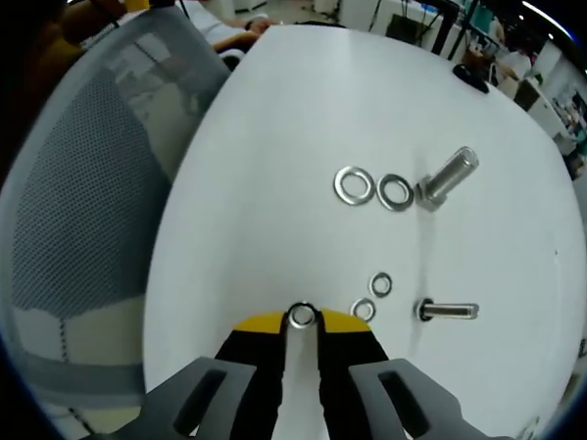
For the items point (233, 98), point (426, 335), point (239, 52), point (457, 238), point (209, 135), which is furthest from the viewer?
point (239, 52)

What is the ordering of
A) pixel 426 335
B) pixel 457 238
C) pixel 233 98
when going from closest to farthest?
pixel 426 335
pixel 457 238
pixel 233 98

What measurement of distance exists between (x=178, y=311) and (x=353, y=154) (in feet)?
0.657

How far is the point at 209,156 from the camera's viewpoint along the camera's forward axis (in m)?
0.183

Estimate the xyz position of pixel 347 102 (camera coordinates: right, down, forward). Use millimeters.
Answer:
(61, -134, 204)

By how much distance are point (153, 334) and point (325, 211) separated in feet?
0.592

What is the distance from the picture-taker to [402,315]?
0.422ft

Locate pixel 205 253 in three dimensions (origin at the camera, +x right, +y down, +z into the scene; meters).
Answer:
(-0.069, 0.026, 0.151)

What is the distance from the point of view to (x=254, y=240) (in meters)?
0.153

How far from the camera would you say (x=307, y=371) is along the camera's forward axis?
0.118m

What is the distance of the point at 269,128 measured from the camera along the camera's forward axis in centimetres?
19.1

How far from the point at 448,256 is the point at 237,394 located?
18.1cm

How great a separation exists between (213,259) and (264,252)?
0.040 m

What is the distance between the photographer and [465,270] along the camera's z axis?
13.6cm

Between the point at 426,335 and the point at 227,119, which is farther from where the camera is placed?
the point at 227,119

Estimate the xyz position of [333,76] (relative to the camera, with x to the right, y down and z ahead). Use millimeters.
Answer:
(53, -190, 225)

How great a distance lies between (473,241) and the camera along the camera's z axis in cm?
14.4

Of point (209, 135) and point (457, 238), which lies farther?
point (209, 135)

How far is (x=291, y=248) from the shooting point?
150mm

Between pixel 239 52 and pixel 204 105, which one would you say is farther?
pixel 239 52

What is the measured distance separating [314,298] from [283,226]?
57 mm

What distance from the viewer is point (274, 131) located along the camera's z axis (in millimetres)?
190

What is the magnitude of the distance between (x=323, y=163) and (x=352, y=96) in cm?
11.2
